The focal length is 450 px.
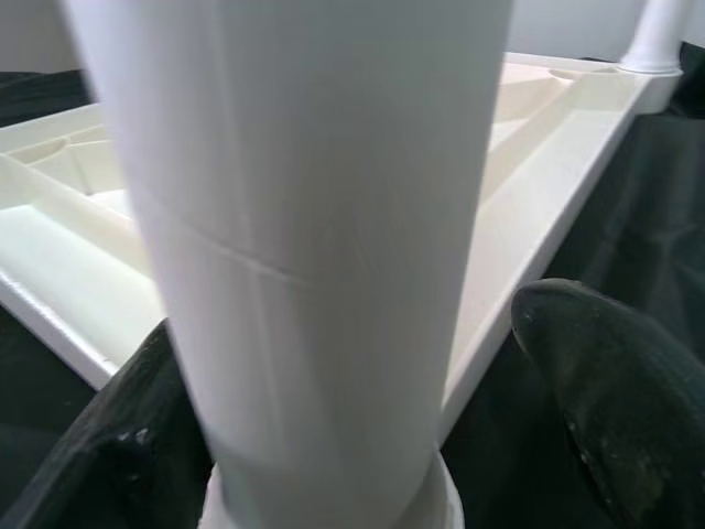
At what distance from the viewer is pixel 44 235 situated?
21.4 centimetres

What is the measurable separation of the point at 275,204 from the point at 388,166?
0.041ft

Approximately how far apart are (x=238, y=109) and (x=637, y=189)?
0.860 feet

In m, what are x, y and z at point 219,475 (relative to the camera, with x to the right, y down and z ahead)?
(-0.019, 0.032, 0.065)

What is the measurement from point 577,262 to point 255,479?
17.9cm

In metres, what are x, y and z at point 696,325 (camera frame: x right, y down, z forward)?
(0.129, 0.025, 0.164)

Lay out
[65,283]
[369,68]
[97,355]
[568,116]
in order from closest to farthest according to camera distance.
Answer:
[369,68]
[97,355]
[65,283]
[568,116]

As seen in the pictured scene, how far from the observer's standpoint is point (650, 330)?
0.222ft

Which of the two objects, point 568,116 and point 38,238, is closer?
point 38,238

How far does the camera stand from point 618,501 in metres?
0.064

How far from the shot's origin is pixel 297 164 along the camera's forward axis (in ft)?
0.149

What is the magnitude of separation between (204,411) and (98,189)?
24.6cm

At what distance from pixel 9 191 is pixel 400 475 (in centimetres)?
26.8

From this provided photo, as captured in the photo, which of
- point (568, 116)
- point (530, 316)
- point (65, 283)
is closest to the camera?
point (530, 316)

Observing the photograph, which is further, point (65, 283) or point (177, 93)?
point (65, 283)

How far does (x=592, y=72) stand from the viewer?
0.301 metres

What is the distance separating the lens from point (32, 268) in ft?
0.617

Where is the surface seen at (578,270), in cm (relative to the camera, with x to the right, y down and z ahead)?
(9.9, 0.5, 19.2)

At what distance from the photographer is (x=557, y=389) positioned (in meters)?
0.085

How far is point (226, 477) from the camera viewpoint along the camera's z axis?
65 millimetres

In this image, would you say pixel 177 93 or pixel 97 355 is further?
pixel 97 355

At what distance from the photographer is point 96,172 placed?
26.3 centimetres

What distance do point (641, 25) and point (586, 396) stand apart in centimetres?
33.2
